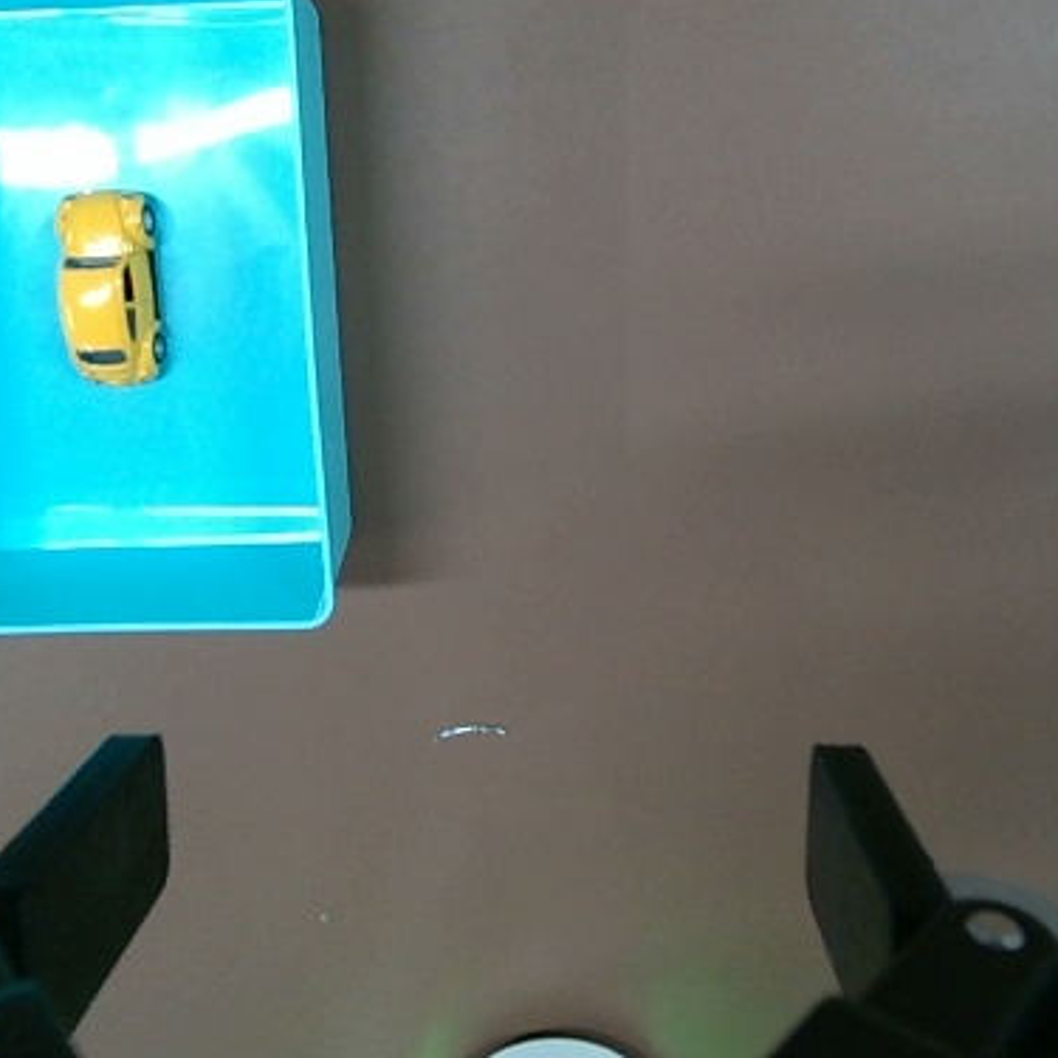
In a selfie-style mirrored version of this photo, is the car on the right side?
A: no
B: yes
Answer:
B
Would a gripper nudging the car straight to the image's vertical midline push it right or left?
A: right
B: left
Answer:
A
